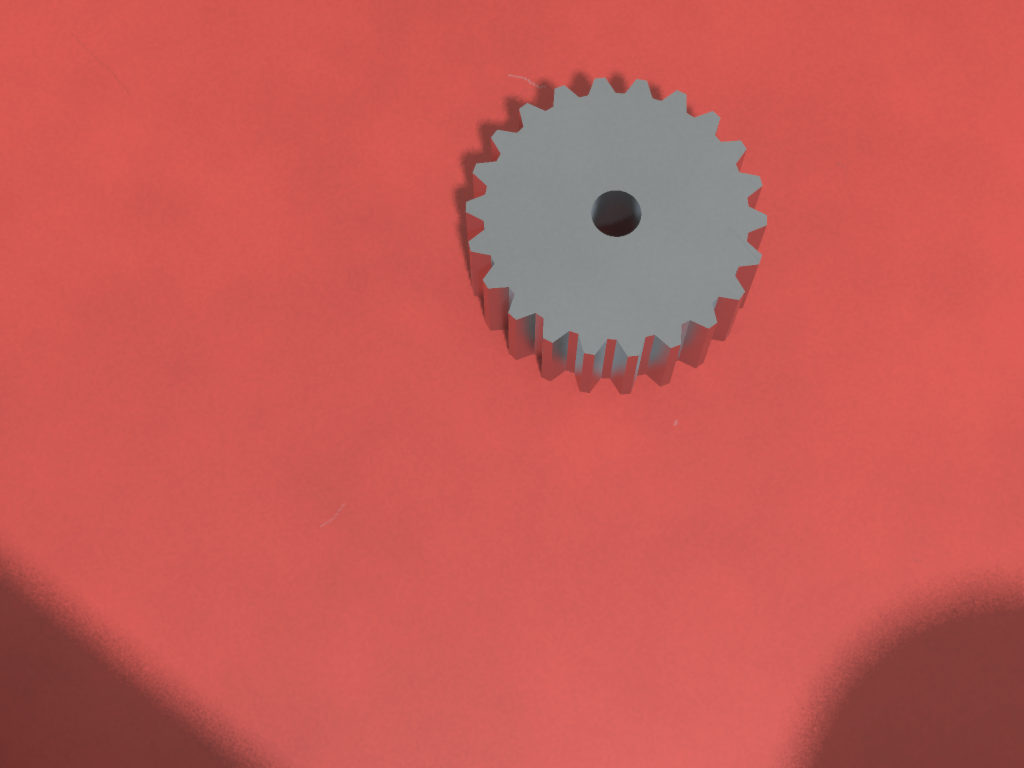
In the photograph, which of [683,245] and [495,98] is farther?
[495,98]

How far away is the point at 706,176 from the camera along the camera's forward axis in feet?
0.990

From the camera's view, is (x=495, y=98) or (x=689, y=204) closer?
(x=689, y=204)

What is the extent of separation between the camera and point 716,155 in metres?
0.303

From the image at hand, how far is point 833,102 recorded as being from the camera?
13.01 inches

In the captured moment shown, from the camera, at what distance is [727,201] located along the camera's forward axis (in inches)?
11.83

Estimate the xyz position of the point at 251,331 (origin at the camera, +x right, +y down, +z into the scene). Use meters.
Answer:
(-0.048, -0.010, 0.317)

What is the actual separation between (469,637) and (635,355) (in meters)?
0.057

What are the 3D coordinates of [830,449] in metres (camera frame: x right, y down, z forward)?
(0.057, 0.012, 0.310)

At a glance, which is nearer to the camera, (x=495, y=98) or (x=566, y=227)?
(x=566, y=227)

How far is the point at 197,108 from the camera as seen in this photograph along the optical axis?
0.331 metres

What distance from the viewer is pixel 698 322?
0.964 ft

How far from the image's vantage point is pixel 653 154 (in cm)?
30.3

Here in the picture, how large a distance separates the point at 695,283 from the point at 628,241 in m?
0.014

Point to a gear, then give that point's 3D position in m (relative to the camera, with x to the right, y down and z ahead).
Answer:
(617,190), at (0.018, -0.034, 0.301)

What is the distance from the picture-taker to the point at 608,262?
0.297m

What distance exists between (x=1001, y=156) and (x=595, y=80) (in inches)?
3.19
